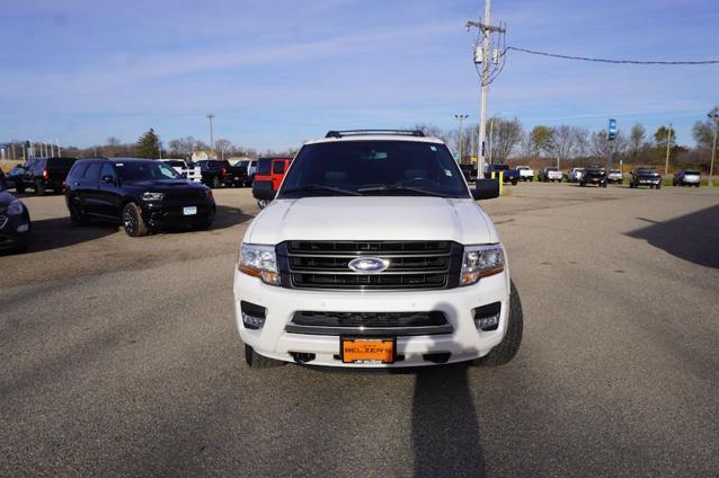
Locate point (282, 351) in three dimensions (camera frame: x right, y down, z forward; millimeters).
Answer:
(-489, 710, 3203)

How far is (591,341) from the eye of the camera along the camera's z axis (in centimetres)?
465

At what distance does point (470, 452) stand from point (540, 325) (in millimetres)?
2589

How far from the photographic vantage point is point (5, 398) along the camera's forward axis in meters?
3.53

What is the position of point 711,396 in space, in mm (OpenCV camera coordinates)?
(2441, 1089, 3506)

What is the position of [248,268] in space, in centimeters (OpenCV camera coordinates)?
(-75, 20, 343)

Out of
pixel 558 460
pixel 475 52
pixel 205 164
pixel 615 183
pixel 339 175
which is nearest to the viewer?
pixel 558 460

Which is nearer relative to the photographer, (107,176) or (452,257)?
(452,257)

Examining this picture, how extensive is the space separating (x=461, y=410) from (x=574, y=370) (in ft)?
4.03

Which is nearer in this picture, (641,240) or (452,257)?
(452,257)

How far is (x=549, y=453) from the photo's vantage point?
9.27 ft

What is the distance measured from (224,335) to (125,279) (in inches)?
128

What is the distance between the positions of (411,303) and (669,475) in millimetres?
1600

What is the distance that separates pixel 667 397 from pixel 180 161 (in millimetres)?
32470

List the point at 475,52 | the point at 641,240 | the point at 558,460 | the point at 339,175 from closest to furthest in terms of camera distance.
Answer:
the point at 558,460 < the point at 339,175 < the point at 641,240 < the point at 475,52

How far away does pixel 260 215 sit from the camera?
387 centimetres

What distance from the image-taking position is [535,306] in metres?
5.83

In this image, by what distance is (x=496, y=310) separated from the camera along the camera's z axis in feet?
10.8

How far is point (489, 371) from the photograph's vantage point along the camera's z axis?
391 centimetres

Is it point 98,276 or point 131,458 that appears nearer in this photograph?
point 131,458

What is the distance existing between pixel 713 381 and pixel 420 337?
2.39 metres

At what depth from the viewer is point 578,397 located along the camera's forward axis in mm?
3504

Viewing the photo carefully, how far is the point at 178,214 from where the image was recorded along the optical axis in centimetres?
1129
